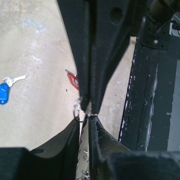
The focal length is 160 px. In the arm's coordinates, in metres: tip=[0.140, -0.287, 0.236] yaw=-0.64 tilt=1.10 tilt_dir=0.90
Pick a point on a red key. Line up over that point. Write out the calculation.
Red key: at (71, 79)
Spot straight below the gripper: (85, 127)
Gap right in the picture ≈ -0.034 m
Gap up in the picture ≈ 0.111 m
Picture right, in the arm's axes = (cos(yaw), sin(yaw)) = (cos(-0.64), sin(-0.64)) = (0.802, -0.597)
Picture up, in the arm's axes = (-sin(yaw), cos(yaw)) = (0.597, 0.802)
Move = gap right · picture right + gap up · picture up = -0.034 · (0.802, -0.597) + 0.111 · (0.597, 0.802) = (0.039, 0.109) m
Goal = tip + move = (0.140, -0.287) + (0.039, 0.109) = (0.179, -0.178) m
Distance to move = √(0.039² + 0.109²) = 0.116 m
Lined up already (within 0.02 m)? 0.116 ≥ 0.02, so no
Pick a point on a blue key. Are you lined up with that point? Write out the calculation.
Blue key: at (3, 92)
Spot straight below the gripper: (85, 127)
Gap right in the picture ≈ -0.183 m
Gap up in the picture ≈ 0.075 m
Picture right, in the arm's axes = (cos(yaw), sin(yaw)) = (cos(-0.64), sin(-0.64)) = (0.802, -0.597)
Picture up, in the arm's axes = (-sin(yaw), cos(yaw)) = (0.597, 0.802)
Move = gap right · picture right + gap up · picture up = -0.183 · (0.802, -0.597) + 0.075 · (0.597, 0.802) = (-0.102, 0.169) m
Goal = tip + move = (0.140, -0.287) + (-0.102, 0.169) = (0.038, -0.118) m
Distance to move = √((-0.102)² + 0.169²) = 0.197 m
Lined up (within 0.02 m)? 0.197 ≥ 0.02, so no
